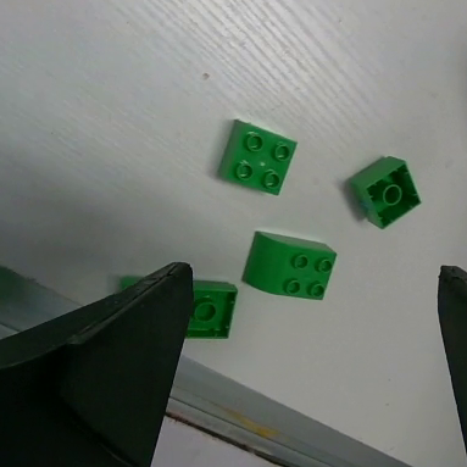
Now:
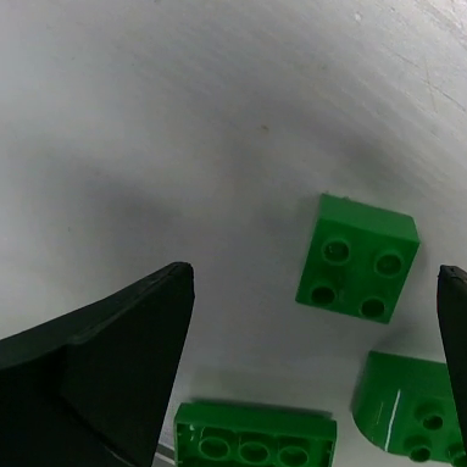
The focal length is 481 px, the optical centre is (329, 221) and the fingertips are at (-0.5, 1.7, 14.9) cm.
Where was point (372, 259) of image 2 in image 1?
[274, 148]
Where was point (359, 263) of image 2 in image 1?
[266, 151]
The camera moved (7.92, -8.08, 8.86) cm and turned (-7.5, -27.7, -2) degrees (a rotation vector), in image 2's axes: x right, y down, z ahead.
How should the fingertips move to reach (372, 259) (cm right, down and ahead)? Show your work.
Match in image 1: (274, 148)
Lens distortion: small
With the camera's turn undone = (274, 148) rotated by (7.5, 27.7, 2) degrees = (522, 76)
Parallax in y = 76 - 259 = -183 px
Pixels from centre = 76 - 221 = -145 px
Depth = (focal length * move down - pixels from centre * move ahead) / parallax = (481 * (-8.08) - (-145) * 8.86) / (-183) = (-3886.48 - (-1284.7)) / (-183) = -2601.78 / (-183) = 14.2 cm
Right of the camera = (x - centre x) * depth / focal length = (372 - 329) * 14.2 / 481 = 1.3 cm
Down from the camera = (y - centre y) * depth / focal length = (259 - 221) * 14.2 / 481 = 1.1 cm
From the fingertips = (right, down, depth) - fingertips = (1.3, 1.1, 14.2) - (-0.5, 1.7, 14.9) = (1.8, -0.6, -0.7) cm
Would the fingertips close on that exact spot? yes
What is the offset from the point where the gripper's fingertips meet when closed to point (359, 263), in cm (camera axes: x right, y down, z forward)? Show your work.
Match in image 1: (266, 151)
Lens distortion: small
With the camera's turn undone = (266, 151) rotated by (7.5, 27.7, 2) degrees = (512, 80)
Parallax in y = 80 - 263 = -183 px
Pixels from centre = 80 - 221 = -141 px
Depth = (focal length * move down - pixels from centre * move ahead) / parallax = (481 * (-8.08) - (-141) * 8.86) / (-183) = (-3886.48 - (-1249.26)) / (-183) = -2637.22 / (-183) = 14.4 cm
Right of the camera = (x - centre x) * depth / focal length = (359 - 329) * 14.4 / 481 = 0.9 cm
Down from the camera = (y - centre y) * depth / focal length = (263 - 221) * 14.4 / 481 = 1.3 cm
From the fingertips = (right, down, depth) - fingertips = (0.9, 1.3, 14.4) - (-0.5, 1.7, 14.9) = (1.4, -0.4, -0.5) cm
Would the fingertips close on that exact spot? yes
